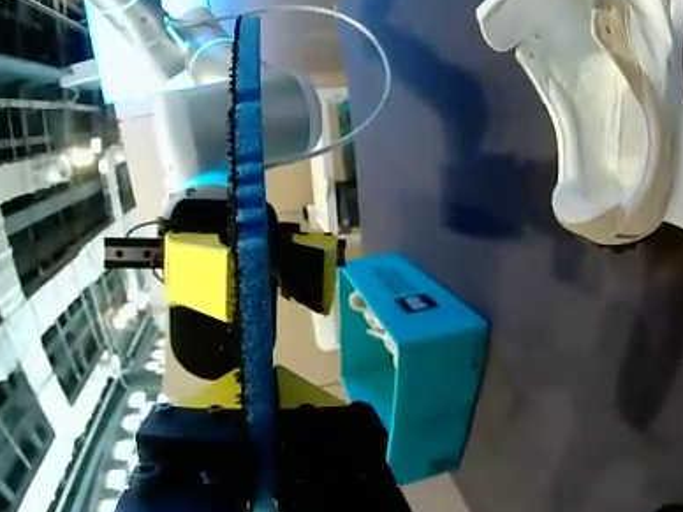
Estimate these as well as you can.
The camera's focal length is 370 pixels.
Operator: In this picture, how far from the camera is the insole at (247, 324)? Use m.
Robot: 0.08
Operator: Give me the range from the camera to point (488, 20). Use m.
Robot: 0.16
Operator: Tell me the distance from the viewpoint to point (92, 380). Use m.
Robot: 5.16
